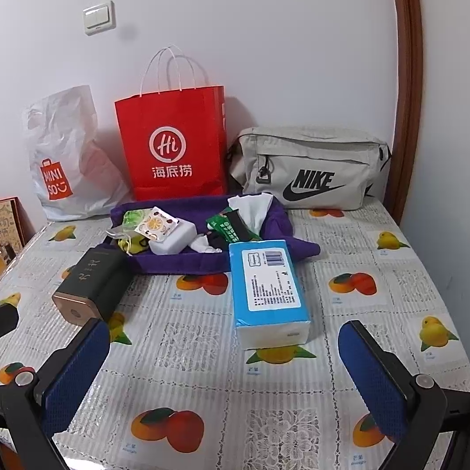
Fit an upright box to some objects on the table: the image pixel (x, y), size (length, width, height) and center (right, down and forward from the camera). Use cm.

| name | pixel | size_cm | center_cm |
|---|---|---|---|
| blue and white box | [270, 310] | [14.9, 8.7, 6.1] | [4.0, 8.2, 37.0] |

